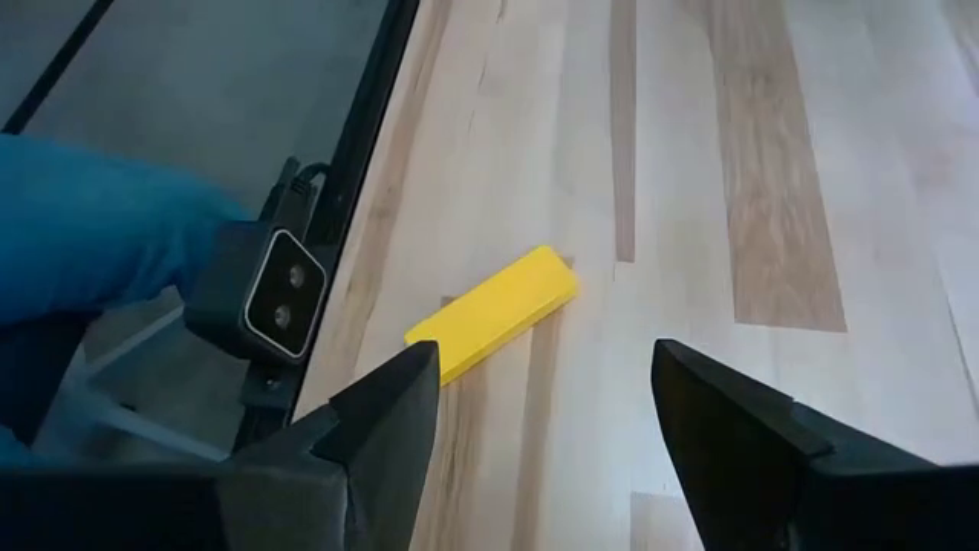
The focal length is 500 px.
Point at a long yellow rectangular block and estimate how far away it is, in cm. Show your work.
Pixel: (493, 312)
Endpoints: (475, 286), (512, 341)
Size in pixels = √((512 − 475)² + (341 − 286)²) = 66 px
Physical size ≈ 2.8 cm
Depth = focal length × physical size ÷ size in pixels = 500 × 2.8 ÷ 66 = 21.2 cm
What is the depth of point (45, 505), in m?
0.035
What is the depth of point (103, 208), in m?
0.532
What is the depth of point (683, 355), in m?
0.094
